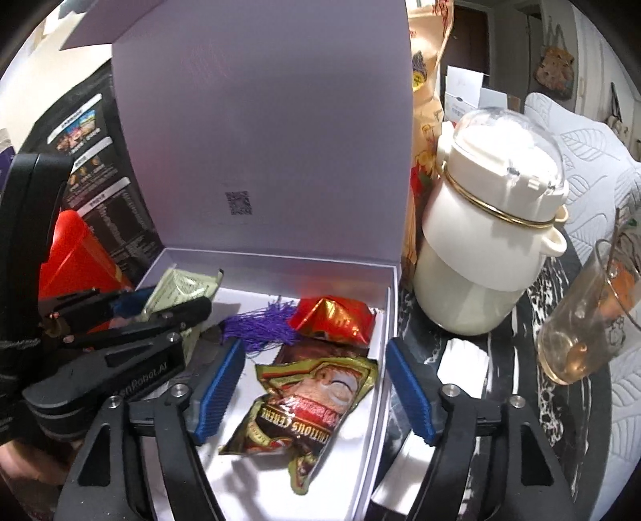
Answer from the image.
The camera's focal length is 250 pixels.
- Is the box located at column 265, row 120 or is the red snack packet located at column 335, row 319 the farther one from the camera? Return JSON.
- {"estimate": "red snack packet"}
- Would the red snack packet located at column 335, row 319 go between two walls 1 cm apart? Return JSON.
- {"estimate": false}
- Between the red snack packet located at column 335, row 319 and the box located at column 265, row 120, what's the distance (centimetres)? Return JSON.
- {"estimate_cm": 13.6}
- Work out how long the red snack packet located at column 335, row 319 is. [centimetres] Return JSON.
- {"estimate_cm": 6.0}
